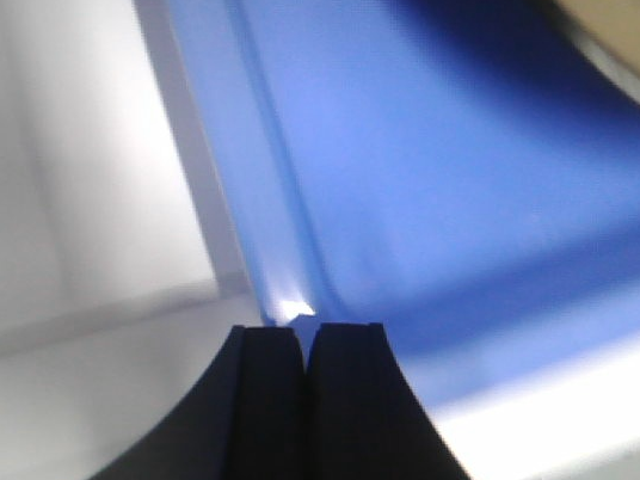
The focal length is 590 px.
The tray located at (x=454, y=205) closer than 32 centimeters to the lens? (yes/no)
Answer: Yes
please estimate depth for the spot at (x=240, y=172)
Use cm.
Answer: ~16.1 centimeters
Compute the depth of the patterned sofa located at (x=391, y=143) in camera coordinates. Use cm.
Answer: Not visible
